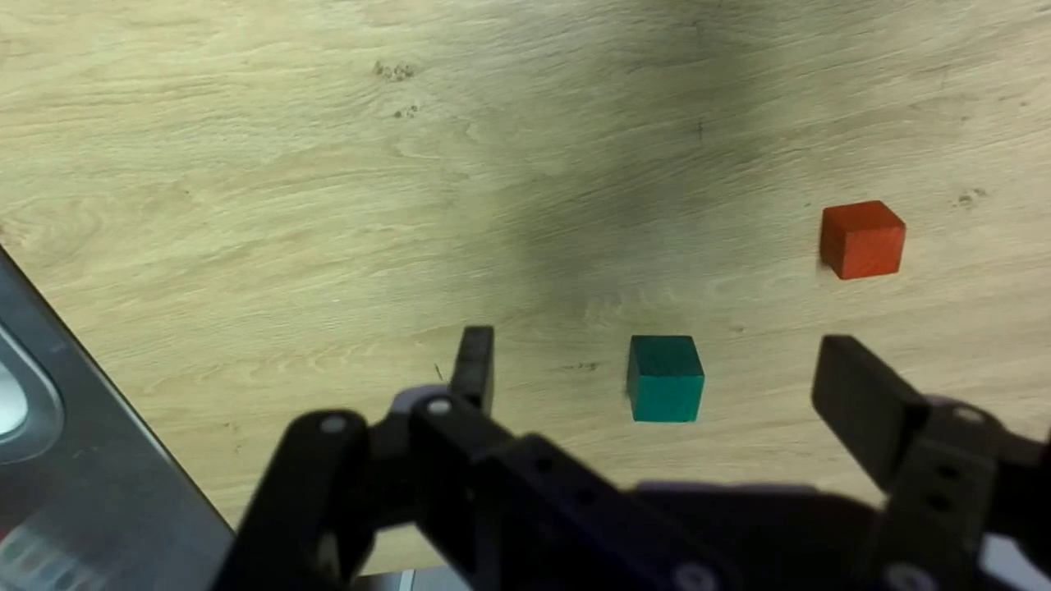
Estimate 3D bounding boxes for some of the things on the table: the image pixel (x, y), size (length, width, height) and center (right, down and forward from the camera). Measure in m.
- red cube: [866, 239]; [0.042, 0.037, 0.048]; [0.229, -0.042, 0.418] m
- green cube: [666, 377]; [0.055, 0.043, 0.054]; [0.109, 0.064, 0.485] m

